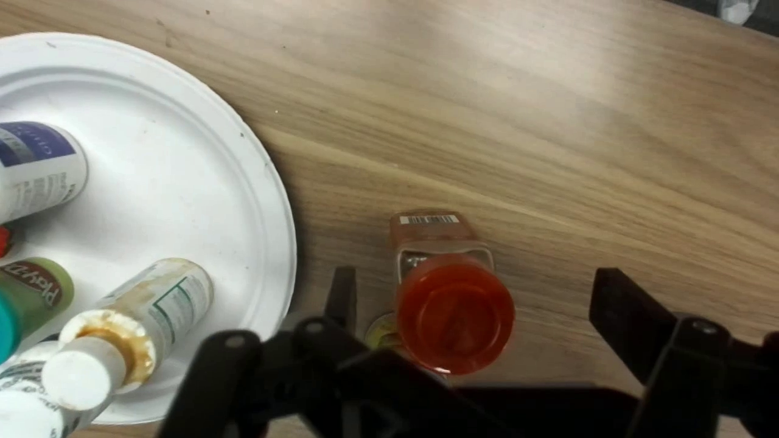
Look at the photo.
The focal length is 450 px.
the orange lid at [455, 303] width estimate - 4.3 cm.
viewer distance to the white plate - 25.5 cm.
